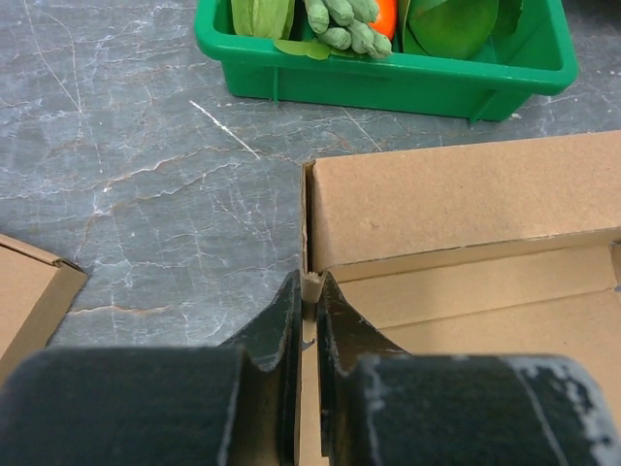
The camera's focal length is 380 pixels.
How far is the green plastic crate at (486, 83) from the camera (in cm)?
24.6
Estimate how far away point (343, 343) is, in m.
0.082
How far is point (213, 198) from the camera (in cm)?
25.4
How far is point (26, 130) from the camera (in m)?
0.255
